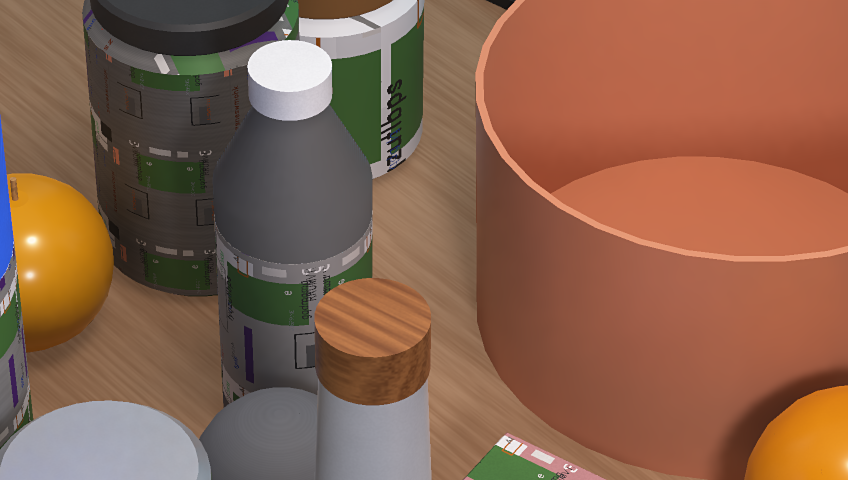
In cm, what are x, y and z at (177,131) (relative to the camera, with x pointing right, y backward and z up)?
(-9.6, -113.9, 4.2)

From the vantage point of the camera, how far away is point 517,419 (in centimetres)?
115.2

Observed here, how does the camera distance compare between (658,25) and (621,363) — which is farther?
(658,25)

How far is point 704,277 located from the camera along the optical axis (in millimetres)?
1058

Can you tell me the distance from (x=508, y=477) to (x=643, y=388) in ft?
0.215

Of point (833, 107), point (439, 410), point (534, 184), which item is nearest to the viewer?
point (534, 184)

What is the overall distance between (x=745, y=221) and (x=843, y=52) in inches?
3.26

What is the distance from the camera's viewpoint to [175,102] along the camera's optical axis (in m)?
1.130

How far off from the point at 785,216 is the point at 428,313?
510mm

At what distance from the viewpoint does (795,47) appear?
4.015 feet

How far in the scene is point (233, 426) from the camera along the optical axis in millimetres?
1059

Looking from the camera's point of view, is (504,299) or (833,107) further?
(833,107)

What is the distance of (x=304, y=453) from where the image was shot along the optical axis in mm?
1050

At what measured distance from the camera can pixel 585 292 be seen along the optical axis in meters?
1.088

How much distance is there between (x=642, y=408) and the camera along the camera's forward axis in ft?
3.647

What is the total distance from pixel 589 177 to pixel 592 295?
178 millimetres

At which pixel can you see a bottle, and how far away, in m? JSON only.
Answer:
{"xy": [286, 220], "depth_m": 1.056}

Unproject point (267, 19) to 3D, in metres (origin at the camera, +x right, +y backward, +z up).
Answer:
(-0.060, -1.127, 0.085)
